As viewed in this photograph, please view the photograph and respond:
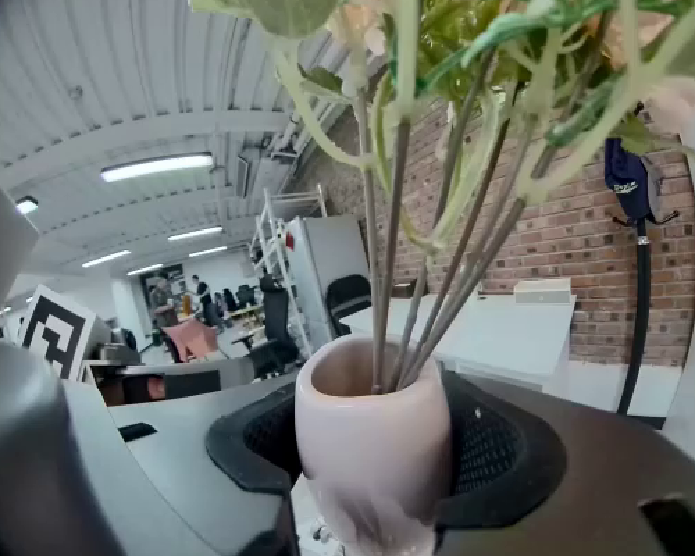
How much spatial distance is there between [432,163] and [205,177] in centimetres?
332.0

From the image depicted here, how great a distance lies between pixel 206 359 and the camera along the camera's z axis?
8.746 feet

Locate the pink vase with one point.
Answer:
(369, 420)

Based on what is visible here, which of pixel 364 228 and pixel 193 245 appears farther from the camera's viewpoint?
pixel 193 245

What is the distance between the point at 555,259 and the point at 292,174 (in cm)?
303.8

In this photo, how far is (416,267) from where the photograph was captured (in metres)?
1.442

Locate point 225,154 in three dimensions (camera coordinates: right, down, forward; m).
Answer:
(-1.634, -1.581, 2.375)

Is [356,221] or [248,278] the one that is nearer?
[356,221]

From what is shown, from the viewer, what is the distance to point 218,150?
7.377ft

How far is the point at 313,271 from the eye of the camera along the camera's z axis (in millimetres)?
1567

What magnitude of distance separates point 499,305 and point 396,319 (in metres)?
0.533

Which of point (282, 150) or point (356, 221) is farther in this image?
point (282, 150)

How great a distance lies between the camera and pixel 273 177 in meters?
2.795

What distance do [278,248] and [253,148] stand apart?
1499 mm

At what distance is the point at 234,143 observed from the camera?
7.278 feet

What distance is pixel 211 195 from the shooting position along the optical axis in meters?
3.283

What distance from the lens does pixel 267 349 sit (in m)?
1.762

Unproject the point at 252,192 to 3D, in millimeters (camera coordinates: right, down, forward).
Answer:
(-1531, -1333, 3104)
